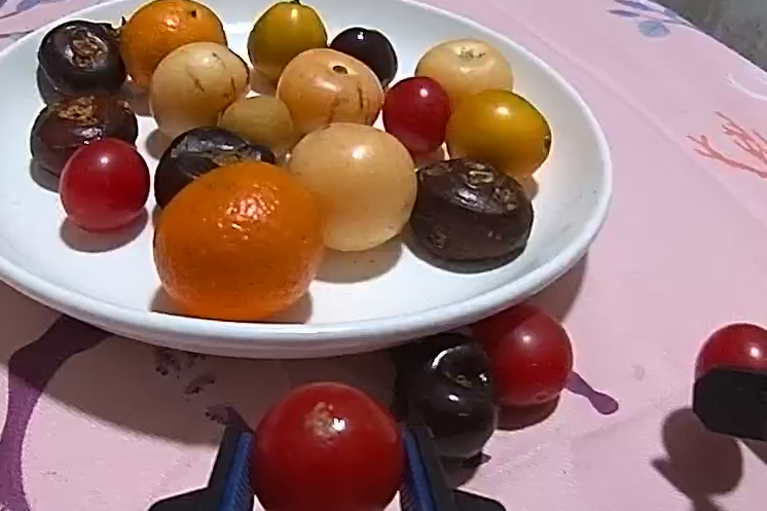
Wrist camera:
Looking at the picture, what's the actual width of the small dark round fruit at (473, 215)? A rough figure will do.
4 cm
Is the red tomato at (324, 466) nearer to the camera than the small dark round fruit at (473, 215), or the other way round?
the red tomato
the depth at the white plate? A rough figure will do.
19 cm
